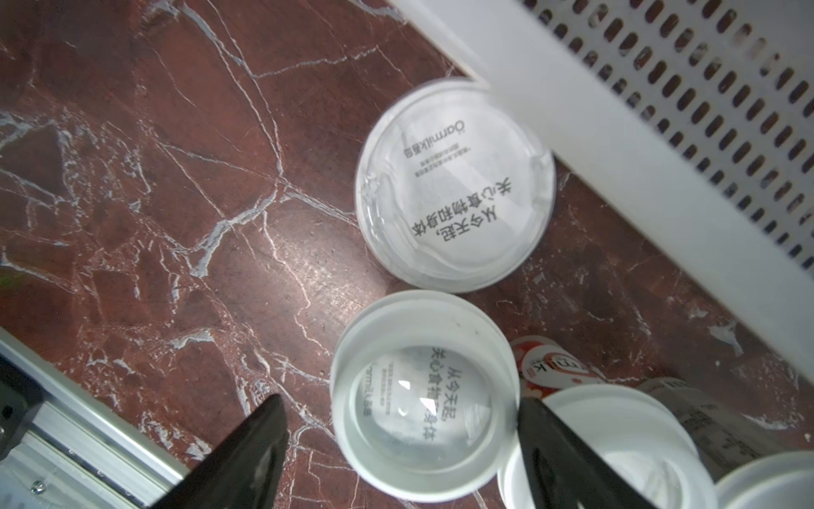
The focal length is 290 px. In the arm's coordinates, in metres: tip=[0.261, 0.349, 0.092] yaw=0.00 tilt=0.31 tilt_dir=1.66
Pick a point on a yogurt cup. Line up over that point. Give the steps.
Yogurt cup: at (456, 174)
Going straight down, the gripper lands at: (405, 317)
Gap right in the image ≈ 0.018 m
Gap up in the image ≈ 0.075 m
Image right, in the arm's axes = (cos(yaw), sin(yaw)) = (cos(0.00), sin(0.00)) = (1.000, 0.000)
Image up, in the arm's axes = (-sin(yaw), cos(yaw)) = (0.000, 1.000)
Move = gap right · image right + gap up · image up = 0.018 · (1.000, 0.000) + 0.075 · (0.000, 1.000) = (0.018, 0.075) m
Goal = tip + move = (0.261, 0.349) + (0.018, 0.075) = (0.279, 0.424) m
Length of the move = √(0.018² + 0.075²) = 0.077 m
Lined up to begin with (within 0.02 m)? 0.077 ≥ 0.02, so no
